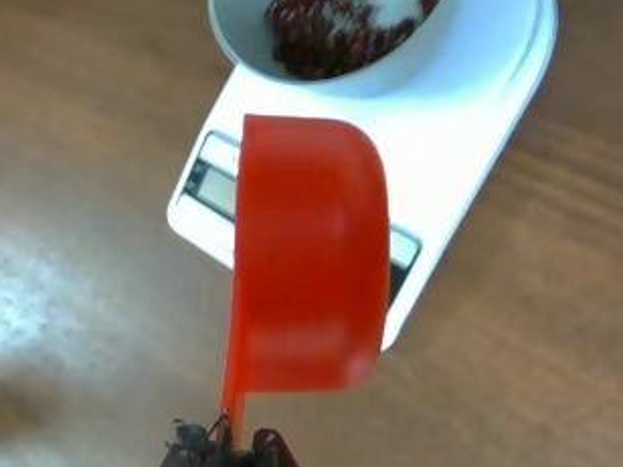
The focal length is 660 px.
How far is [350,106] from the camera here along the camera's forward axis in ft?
1.064

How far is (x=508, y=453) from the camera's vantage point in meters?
0.306

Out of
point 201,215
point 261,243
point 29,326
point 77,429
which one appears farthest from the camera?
point 29,326

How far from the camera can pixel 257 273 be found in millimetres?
113

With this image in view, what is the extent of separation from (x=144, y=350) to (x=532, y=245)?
0.741 ft

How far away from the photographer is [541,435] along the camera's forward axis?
30.3cm

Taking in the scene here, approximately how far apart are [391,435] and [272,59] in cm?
19.4

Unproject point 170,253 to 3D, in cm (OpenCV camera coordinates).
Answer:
(-8.7, 1.2, 39.5)

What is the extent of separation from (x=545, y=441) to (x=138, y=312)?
0.233 meters

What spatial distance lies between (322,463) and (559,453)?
111 millimetres

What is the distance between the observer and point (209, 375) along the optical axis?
0.371 metres

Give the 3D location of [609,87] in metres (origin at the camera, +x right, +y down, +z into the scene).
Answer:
(0.137, -0.068, 0.318)

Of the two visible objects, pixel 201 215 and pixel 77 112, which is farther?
pixel 77 112

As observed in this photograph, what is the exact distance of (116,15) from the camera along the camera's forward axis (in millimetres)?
450

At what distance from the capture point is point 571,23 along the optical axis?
330 millimetres

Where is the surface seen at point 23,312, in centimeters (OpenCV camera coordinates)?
(-19.9, 5.4, 43.4)

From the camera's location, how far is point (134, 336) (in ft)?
1.297

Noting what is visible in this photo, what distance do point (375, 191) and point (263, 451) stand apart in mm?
55

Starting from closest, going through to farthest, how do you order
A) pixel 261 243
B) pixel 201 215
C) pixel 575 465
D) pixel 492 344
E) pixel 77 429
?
pixel 261 243
pixel 575 465
pixel 492 344
pixel 201 215
pixel 77 429

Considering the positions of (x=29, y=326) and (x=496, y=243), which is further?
(x=29, y=326)

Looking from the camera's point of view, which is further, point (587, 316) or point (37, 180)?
point (37, 180)

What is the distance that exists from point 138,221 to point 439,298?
0.635ft

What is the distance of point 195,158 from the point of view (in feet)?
1.238
